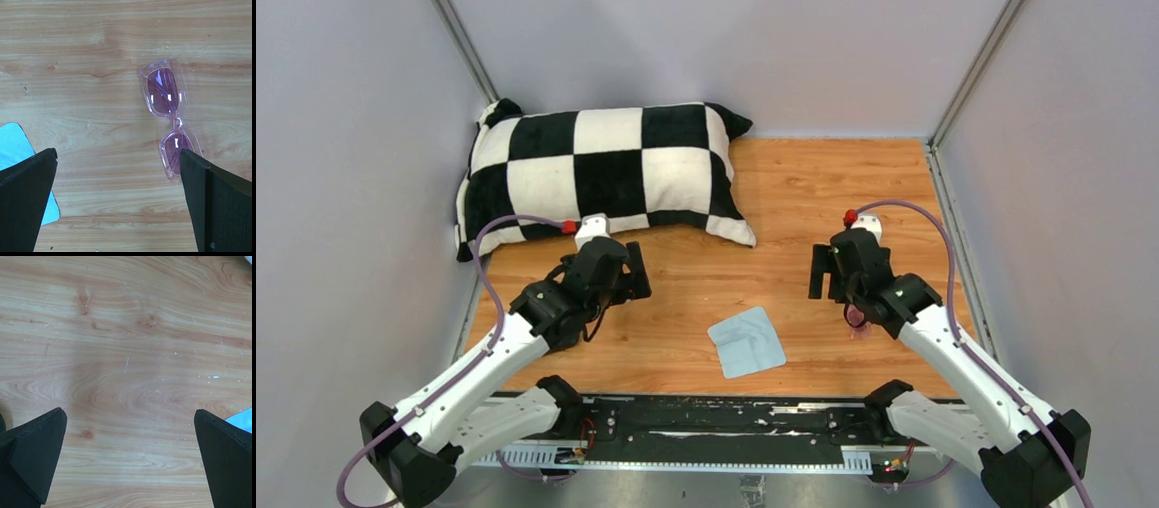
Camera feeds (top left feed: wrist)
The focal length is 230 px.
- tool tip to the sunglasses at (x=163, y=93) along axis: 126 mm
